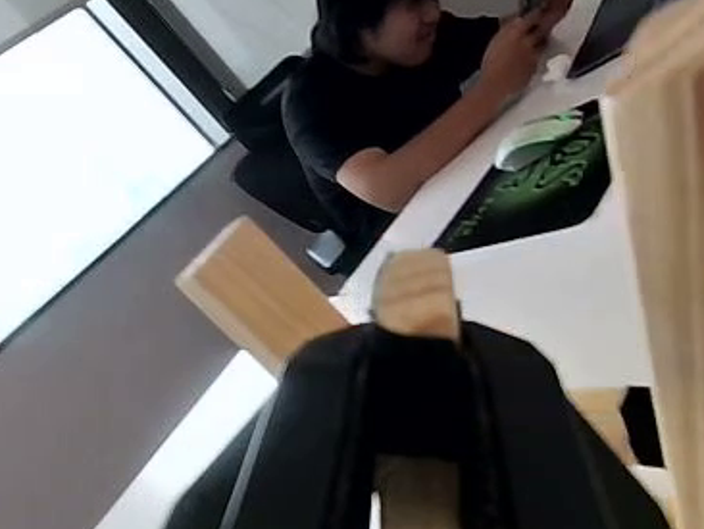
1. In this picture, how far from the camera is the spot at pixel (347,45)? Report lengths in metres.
Roughly 1.107 meters.
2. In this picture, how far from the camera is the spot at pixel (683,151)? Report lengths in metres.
Roughly 0.097 meters.
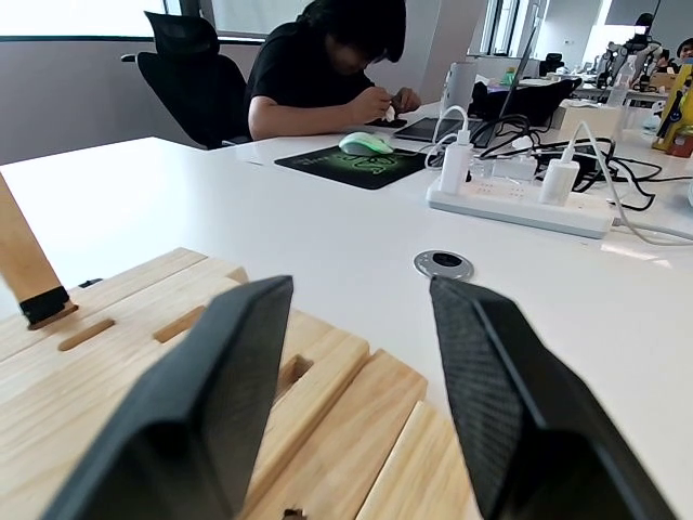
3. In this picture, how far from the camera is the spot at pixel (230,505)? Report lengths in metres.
Roughly 0.067 meters.
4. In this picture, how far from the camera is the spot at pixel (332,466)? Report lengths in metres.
Roughly 0.141 meters.
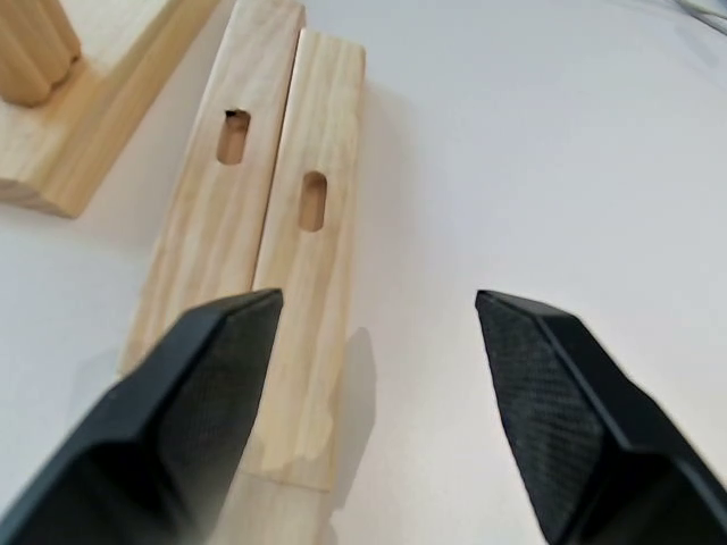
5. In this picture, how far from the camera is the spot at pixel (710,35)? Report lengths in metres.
Roughly 0.312 meters.
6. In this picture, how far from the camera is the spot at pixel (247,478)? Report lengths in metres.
Roughly 0.105 meters.
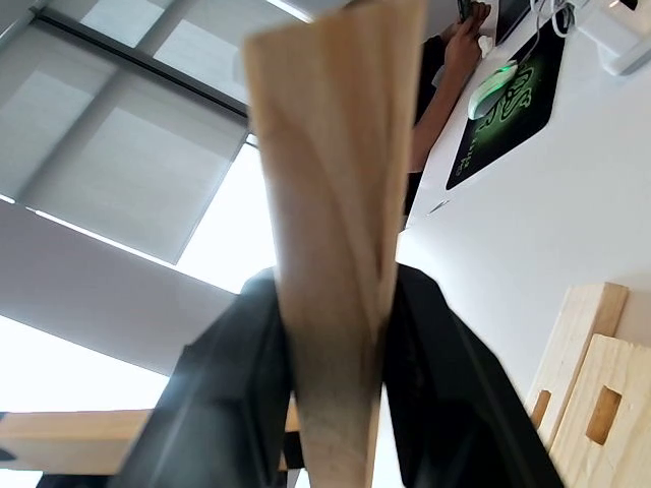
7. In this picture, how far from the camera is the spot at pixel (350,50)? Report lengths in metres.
Roughly 0.049 meters.
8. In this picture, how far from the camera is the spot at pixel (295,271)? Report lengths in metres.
Roughly 0.062 meters.
